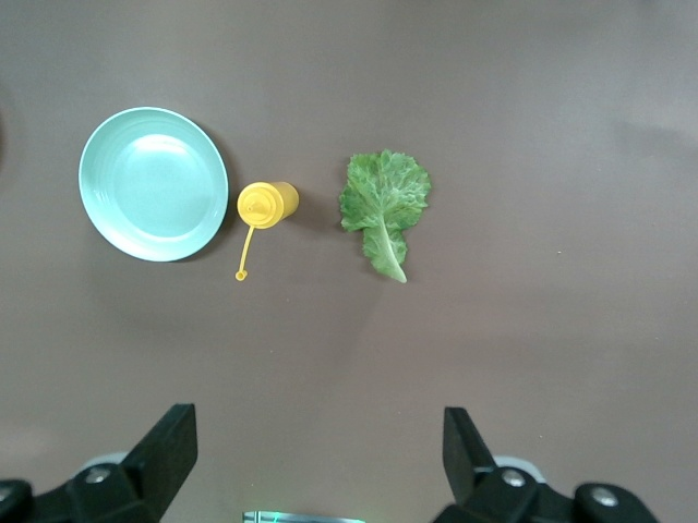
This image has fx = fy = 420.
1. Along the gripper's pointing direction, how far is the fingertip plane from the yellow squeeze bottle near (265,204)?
27.0 cm in the pointing direction.
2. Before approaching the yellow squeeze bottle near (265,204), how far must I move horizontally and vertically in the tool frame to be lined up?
Go 7.2 cm left and 8.8 cm up.
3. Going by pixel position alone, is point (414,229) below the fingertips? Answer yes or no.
No.
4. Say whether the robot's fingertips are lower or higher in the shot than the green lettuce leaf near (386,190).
In the shot, the robot's fingertips appear lower than the green lettuce leaf near (386,190).
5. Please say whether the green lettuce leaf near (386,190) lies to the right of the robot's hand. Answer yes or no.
Yes
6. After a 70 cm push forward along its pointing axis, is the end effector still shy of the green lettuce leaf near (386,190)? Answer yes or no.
No
